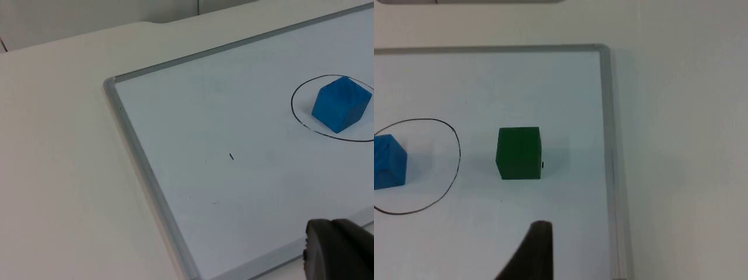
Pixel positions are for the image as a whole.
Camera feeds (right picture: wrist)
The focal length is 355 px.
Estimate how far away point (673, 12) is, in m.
0.609
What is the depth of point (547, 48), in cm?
57.4
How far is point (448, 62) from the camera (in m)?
0.573
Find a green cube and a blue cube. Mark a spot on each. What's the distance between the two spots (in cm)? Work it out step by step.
Green cube: pixel (519, 152), depth ≈ 41.2 cm
Blue cube: pixel (386, 161), depth ≈ 41.8 cm
Offset in the image plane ≈ 15.5 cm
Depth offset = 41.8 − 41.2 = 0.6 cm
Distance = √(offset in the image plane² + depth offset²) = √(15.5² + 0.6²) = 15.5 cm
